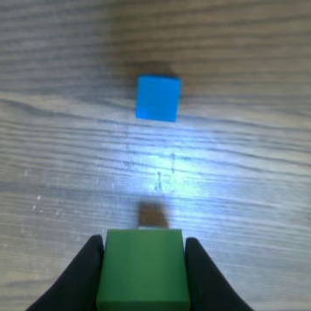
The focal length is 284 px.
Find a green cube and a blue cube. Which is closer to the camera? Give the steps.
Green cube: at (143, 265), depth ≈ 7.8 cm
Blue cube: at (158, 98), depth ≈ 17.7 cm
Comparison: 7.8 < 17.7
Closer to the camera: green cube
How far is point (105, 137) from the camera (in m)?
0.215
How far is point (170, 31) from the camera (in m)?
0.191
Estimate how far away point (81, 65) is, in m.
0.202
